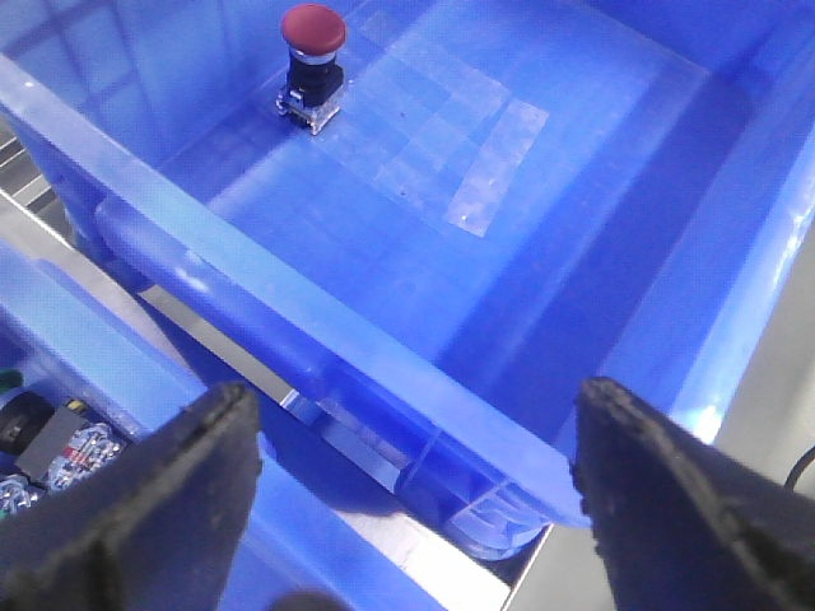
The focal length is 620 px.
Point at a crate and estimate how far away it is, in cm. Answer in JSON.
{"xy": [553, 194], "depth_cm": 44.2}
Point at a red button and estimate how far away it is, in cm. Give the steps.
Pixel: (312, 28)
Edges: (282, 29), (345, 29)
Span in pixels = 345 - 282 = 63 px
Real span ≈ 3.8 cm
Distance from the camera = focal length * real span / span in pixels = 620 * 3.8 / 63 = 37.4 cm
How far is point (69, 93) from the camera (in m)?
0.313
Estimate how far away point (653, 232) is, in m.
0.437
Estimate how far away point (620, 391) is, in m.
0.102
